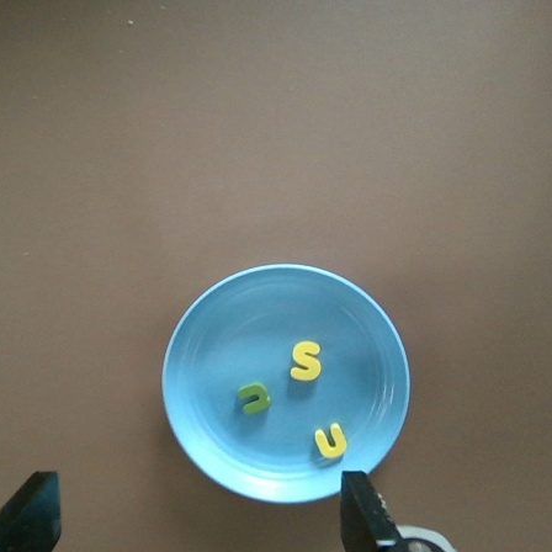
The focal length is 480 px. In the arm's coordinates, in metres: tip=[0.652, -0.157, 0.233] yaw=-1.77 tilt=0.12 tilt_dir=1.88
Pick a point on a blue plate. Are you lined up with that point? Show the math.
Blue plate: pixel (234, 339)
Where the gripper would land: (249, 334)
Error right in the image ≈ -0.011 m
Error up in the image ≈ -0.004 m
Image right, in the arm's axes = (cos(yaw), sin(yaw)) = (cos(-1.77), sin(-1.77)) = (-0.198, -0.980)
Image up, in the arm's axes = (-sin(yaw), cos(yaw)) = (0.980, -0.198)
Move = error right × image right + error up × image up = -0.011 × (-0.198, -0.980) + (-0.004) × (0.980, -0.198) = (-0.002, 0.012) m
Target = tip + move = (0.652, -0.157) + (-0.002, 0.012) = (0.650, -0.145) m
Length of the move = √((-0.002)² + 0.012²) = 0.012 m
Lined up (within 0.02 m)? 0.012 < 0.02, so yes
